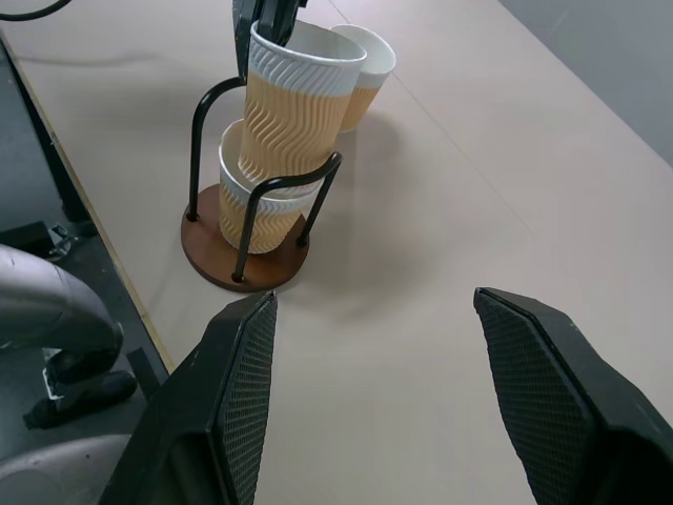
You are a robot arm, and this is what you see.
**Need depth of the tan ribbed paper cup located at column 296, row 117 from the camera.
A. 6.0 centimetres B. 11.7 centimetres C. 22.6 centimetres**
C. 22.6 centimetres

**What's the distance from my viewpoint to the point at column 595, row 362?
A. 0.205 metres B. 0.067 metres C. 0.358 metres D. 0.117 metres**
B. 0.067 metres

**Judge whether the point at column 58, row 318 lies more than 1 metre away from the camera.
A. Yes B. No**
B. No

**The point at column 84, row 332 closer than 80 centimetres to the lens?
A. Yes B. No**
A. Yes

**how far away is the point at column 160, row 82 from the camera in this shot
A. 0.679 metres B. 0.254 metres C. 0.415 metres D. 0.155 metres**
C. 0.415 metres

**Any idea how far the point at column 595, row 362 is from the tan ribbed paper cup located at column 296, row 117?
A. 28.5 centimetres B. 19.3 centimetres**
B. 19.3 centimetres

